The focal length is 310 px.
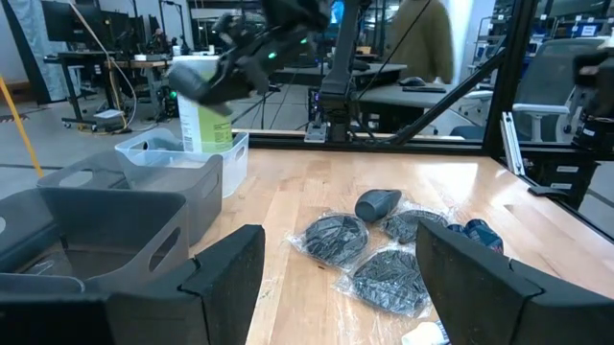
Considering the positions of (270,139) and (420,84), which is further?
(420,84)

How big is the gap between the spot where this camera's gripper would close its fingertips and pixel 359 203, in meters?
0.341

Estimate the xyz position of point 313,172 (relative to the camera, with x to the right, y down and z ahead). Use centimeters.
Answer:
(0.7, -0.8, 63.1)

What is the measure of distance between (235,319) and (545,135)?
6.768ft

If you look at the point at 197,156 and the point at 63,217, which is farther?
the point at 197,156

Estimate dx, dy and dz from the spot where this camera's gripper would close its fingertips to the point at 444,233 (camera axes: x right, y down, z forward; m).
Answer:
(0.030, -0.002, -0.018)

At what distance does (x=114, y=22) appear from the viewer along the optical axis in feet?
12.088

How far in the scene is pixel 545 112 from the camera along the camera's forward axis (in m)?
1.610

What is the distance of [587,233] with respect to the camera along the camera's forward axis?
42.6cm

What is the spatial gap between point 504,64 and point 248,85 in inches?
21.70

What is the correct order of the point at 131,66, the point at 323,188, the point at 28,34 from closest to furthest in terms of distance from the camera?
the point at 323,188
the point at 131,66
the point at 28,34

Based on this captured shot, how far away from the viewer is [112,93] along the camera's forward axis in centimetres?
381.3

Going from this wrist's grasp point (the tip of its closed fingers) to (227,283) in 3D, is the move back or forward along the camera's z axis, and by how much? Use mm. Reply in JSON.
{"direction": "back", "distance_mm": 38}

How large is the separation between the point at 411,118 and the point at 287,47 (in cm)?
72.5

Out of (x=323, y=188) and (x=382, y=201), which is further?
(x=323, y=188)

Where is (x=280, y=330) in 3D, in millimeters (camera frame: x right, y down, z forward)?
(-26, 139, 280)

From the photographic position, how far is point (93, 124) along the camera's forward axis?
364.2cm

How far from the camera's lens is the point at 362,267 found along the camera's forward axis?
0.353 meters

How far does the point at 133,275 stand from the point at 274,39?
0.377 m

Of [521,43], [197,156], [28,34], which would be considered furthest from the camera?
[28,34]

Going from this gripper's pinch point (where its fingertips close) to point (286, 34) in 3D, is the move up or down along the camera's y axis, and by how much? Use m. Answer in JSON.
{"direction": "up", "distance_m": 0.239}

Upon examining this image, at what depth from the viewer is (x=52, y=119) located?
4.211m

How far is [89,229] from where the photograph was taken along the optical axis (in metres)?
0.374

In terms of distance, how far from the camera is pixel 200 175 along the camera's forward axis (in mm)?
445

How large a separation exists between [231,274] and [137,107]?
15.487 ft

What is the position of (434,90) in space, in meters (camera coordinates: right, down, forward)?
(0.518, -0.356, 1.290)

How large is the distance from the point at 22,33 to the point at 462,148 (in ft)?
19.114
